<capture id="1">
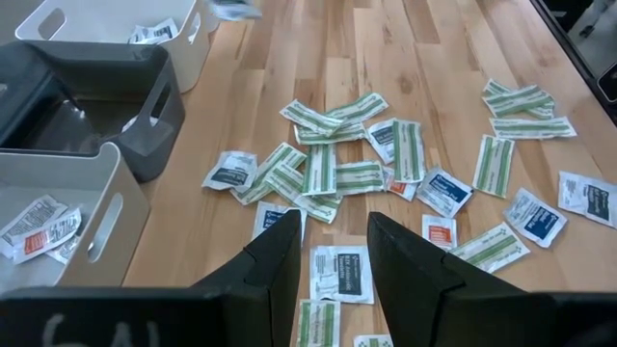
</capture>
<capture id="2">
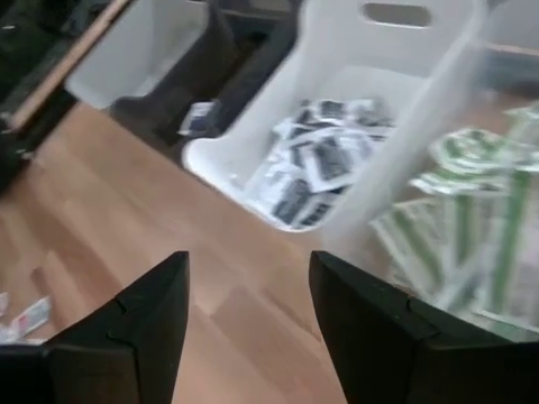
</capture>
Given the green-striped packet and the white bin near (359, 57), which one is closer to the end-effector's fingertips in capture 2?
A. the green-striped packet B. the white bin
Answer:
A
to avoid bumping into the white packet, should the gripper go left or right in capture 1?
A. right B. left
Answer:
B
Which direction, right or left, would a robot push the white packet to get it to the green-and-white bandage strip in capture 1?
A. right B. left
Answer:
B
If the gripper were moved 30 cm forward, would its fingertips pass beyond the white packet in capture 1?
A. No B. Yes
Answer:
B
